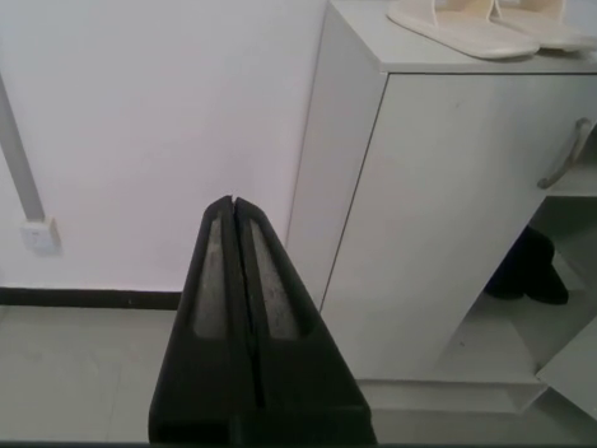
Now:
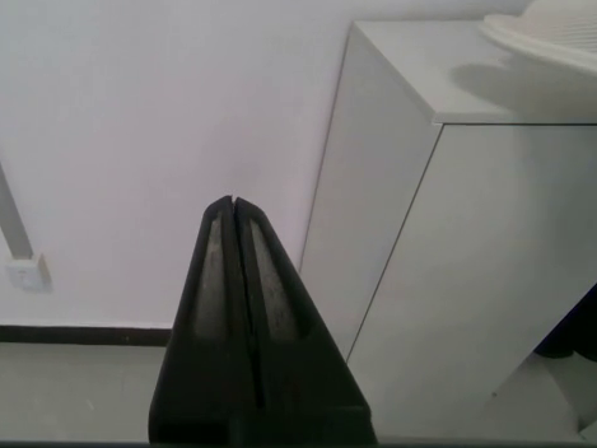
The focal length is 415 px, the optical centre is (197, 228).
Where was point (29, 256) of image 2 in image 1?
[42, 219]
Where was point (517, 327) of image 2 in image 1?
[469, 263]
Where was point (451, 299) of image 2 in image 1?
[410, 235]
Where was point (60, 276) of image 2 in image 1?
[70, 239]
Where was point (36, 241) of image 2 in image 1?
[48, 205]
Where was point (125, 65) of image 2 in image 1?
[131, 40]
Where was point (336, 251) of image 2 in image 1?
[316, 203]
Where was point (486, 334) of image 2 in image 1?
[443, 269]
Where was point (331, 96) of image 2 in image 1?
[311, 68]
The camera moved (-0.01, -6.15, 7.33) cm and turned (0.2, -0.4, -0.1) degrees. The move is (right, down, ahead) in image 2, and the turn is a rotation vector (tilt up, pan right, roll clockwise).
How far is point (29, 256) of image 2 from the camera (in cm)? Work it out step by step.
In image 1: (42, 219)
Lens distortion: small
Corrected for the turn = (42, 219) rotated by (-0.2, 0.4, 0.1) degrees = (45, 220)
Shift in y = 220 − 256 = -36 px
Pixels from centre = 220 − 228 = -8 px
Depth = (focal length × move down − pixels from centre × move ahead) ÷ shift = (415 × (-6.15) − (-8) × 7.33) ÷ (-36) = (-2552.25 − (-58.64)) ÷ (-36) = -2493.61 ÷ (-36) = 69.3 cm
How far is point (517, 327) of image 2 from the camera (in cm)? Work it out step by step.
In image 1: (469, 263)
Lens distortion: too large to triangulate
Estimated depth ≈ 44.1 cm
